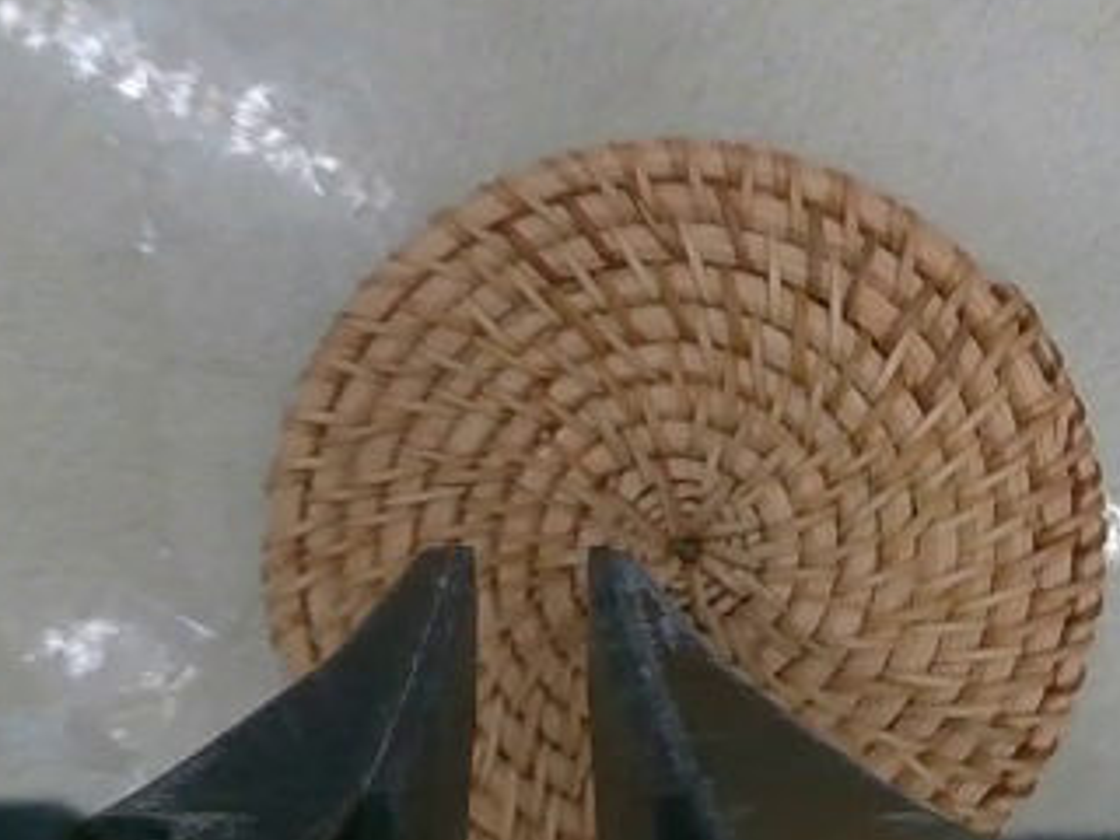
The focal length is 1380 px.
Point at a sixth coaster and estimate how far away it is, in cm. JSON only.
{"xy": [757, 428], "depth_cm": 17.7}
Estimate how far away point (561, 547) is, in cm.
17.9
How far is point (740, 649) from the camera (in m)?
0.18
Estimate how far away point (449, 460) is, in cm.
18.0
